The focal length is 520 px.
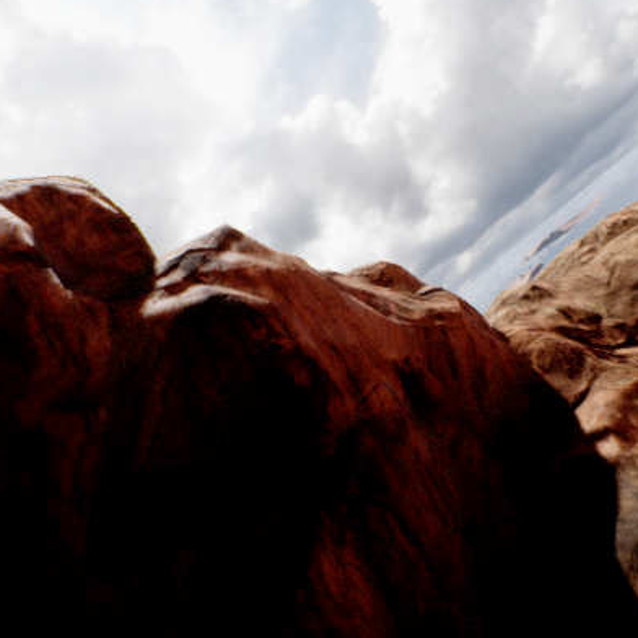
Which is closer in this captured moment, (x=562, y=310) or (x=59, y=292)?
(x=59, y=292)

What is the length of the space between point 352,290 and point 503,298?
7.73m

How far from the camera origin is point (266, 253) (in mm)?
8153

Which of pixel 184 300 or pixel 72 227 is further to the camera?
pixel 72 227

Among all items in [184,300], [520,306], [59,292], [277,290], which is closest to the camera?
[59,292]

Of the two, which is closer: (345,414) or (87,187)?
(345,414)

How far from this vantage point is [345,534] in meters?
5.22

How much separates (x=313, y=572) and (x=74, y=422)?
8.65 feet

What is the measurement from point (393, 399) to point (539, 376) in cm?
396

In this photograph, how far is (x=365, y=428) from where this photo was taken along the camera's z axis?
6.36 m

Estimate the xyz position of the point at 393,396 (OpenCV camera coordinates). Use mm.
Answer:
(1054, 1096, 7165)

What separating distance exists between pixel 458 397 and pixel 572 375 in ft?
7.87

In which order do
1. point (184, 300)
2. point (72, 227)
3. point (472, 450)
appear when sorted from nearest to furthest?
1. point (184, 300)
2. point (72, 227)
3. point (472, 450)

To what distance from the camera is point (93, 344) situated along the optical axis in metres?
5.48

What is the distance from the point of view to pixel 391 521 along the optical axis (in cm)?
543

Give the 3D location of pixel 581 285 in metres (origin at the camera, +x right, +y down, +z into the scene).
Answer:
(7.26, -0.91, 13.66)

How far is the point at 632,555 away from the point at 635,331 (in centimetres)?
721

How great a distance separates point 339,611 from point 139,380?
295 centimetres

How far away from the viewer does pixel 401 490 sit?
579cm

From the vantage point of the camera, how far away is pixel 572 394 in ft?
28.7

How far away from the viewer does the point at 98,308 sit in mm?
5662

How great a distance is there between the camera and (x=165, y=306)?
5.92 m

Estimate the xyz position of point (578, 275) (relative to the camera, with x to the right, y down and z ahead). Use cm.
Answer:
(757, -125, 1443)
